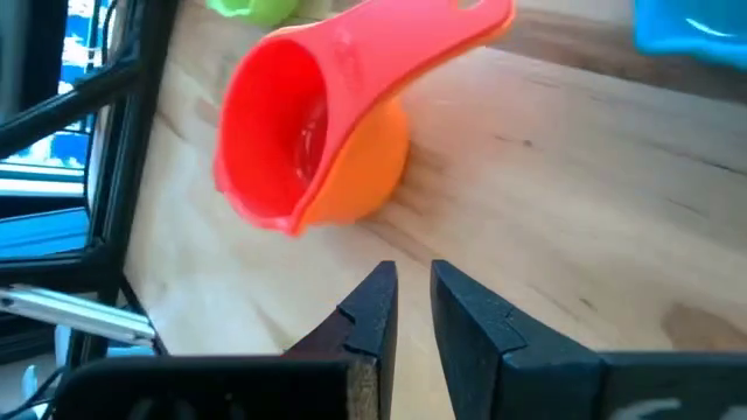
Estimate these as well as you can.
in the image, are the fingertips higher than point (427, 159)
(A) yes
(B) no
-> B
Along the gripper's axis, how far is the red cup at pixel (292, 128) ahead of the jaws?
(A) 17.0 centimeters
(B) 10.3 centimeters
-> B
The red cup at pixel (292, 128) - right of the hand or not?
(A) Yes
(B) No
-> B
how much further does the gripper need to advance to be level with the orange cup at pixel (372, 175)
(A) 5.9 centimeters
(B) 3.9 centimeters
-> A
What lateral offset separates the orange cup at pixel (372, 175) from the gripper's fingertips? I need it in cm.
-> left: 1.4 centimeters
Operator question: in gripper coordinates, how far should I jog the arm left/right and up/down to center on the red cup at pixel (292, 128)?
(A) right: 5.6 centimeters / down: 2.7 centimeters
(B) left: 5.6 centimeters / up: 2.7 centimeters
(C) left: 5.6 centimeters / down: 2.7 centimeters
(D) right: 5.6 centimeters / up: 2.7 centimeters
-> B
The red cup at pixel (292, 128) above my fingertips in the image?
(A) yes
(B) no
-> A
